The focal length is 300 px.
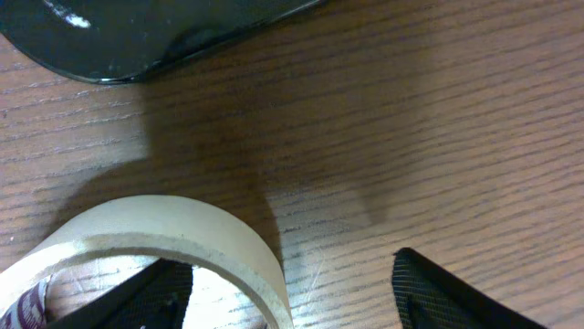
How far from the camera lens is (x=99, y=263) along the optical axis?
0.098 m

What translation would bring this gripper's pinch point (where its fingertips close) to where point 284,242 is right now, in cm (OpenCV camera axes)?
(-0.2, -0.6, 1.2)

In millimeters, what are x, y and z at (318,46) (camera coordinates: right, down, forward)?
(9, -36, 91)

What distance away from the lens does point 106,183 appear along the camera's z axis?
0.092m

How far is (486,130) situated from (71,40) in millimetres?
129

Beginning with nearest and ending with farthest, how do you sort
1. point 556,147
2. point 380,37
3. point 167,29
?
point 167,29
point 380,37
point 556,147

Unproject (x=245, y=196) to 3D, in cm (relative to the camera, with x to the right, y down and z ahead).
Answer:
(-1.5, 1.1, 10.0)

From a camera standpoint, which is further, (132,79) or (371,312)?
(371,312)

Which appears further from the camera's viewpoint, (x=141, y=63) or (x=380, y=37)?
(x=380, y=37)

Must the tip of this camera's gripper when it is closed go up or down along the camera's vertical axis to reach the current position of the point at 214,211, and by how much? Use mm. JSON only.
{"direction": "up", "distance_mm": 19}

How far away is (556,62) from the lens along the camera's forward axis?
10.4 centimetres

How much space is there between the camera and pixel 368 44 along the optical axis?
93 mm

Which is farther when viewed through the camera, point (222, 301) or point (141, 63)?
point (222, 301)

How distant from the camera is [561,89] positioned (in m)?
0.107

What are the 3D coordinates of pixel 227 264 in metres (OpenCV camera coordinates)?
(-0.017, 0.027, 0.079)

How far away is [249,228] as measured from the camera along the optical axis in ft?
0.334

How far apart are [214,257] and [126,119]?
0.049m

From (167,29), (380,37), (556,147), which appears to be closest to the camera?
(167,29)

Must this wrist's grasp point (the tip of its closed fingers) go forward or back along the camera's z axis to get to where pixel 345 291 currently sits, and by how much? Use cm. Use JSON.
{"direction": "forward", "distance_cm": 2.1}

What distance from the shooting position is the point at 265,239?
0.345ft

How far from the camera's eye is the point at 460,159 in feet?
0.356

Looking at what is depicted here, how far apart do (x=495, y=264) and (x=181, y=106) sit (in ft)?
0.453

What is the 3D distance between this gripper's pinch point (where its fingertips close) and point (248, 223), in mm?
21

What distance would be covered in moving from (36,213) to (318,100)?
0.095 metres

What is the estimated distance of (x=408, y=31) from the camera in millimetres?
94

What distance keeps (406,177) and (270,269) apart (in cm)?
5.8

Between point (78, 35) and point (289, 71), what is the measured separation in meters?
0.054
